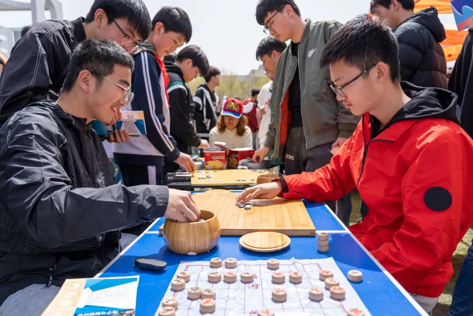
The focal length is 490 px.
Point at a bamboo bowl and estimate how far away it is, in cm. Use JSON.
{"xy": [192, 234], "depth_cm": 128.0}
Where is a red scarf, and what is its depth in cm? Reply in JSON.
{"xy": [164, 76], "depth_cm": 257.5}
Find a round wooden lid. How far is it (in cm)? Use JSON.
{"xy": [265, 242], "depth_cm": 132.2}
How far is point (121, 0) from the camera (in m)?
1.91
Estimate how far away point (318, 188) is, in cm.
171.8
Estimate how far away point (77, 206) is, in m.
1.24
